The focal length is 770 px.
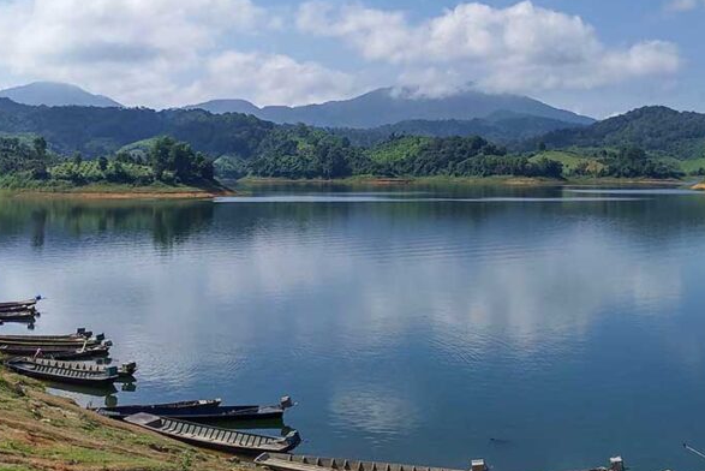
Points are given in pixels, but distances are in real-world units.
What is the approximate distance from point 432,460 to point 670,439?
8.97 metres

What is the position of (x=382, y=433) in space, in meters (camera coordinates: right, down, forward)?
(1.10, 7.05, 28.21)

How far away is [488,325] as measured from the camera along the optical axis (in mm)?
43344

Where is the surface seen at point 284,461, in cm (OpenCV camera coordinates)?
(-209, 693, 2433)

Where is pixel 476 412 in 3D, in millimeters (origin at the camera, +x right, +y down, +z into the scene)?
(4765, 6757, 29993)

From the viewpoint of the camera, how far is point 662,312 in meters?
46.9

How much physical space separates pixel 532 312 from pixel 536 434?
62.5 feet

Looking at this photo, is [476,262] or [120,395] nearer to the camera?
[120,395]

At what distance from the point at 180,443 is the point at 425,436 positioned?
27.6ft

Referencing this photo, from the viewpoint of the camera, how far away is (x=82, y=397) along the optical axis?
33099mm

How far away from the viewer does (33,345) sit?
3897 centimetres

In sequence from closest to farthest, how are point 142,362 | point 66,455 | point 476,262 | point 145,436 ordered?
point 66,455, point 145,436, point 142,362, point 476,262

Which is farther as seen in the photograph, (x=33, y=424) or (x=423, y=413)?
(x=423, y=413)

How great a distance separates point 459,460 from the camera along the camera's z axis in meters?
25.7

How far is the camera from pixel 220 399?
31.4 metres

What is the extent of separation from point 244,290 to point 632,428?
104 ft

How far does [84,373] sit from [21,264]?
120 ft

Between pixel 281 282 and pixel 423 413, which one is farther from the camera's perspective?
pixel 281 282

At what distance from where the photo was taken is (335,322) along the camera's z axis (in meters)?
44.4

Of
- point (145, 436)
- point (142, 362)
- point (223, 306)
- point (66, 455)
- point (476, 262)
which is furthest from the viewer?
point (476, 262)

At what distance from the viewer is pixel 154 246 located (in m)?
77.4

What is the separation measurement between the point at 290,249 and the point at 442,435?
4853 centimetres

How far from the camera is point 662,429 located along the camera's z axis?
1128 inches
